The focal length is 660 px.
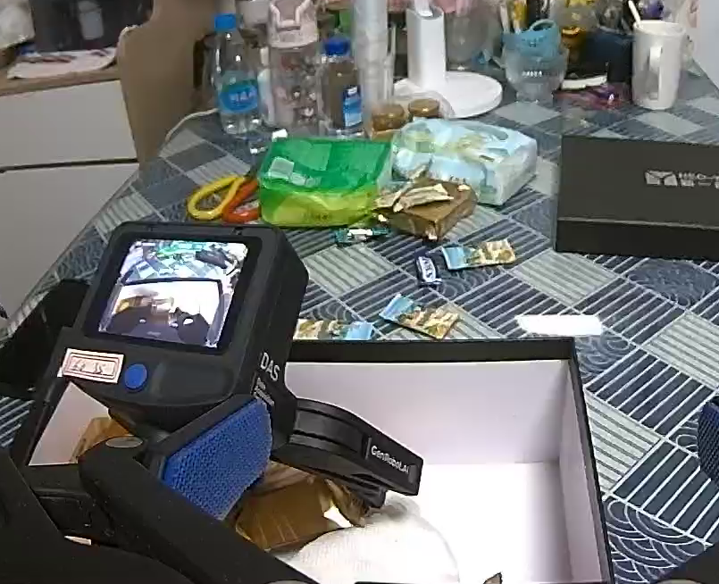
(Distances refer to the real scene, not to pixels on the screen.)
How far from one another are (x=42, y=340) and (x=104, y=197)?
57.4 centimetres

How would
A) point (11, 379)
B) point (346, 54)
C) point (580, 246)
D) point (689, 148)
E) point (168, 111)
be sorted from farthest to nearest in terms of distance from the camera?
point (168, 111) > point (346, 54) > point (689, 148) > point (580, 246) > point (11, 379)

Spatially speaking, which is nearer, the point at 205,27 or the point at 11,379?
the point at 11,379

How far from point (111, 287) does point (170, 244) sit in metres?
0.03

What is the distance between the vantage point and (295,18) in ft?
2.60

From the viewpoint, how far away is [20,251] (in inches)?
47.87

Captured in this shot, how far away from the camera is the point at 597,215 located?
1.980 ft

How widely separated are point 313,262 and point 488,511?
1.090 feet

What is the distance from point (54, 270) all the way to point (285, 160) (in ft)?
0.96

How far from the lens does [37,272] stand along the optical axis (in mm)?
1239

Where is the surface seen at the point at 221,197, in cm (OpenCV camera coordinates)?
(-16.8, -11.0, 79.2)

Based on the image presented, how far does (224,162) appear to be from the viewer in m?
0.87

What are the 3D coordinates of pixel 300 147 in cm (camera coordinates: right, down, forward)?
(-6.8, -15.8, 72.9)

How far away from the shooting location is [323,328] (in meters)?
0.57

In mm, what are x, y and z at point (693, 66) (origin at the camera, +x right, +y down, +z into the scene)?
(590, -405, 1041)

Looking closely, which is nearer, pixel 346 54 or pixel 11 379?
pixel 11 379

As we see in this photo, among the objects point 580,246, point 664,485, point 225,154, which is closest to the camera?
point 664,485

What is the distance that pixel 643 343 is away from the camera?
0.51 m

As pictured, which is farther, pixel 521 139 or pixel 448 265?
pixel 521 139

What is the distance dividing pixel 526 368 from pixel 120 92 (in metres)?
0.84

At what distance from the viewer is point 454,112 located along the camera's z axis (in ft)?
2.94

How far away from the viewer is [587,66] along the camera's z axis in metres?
0.96

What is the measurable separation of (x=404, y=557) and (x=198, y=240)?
7.55 inches
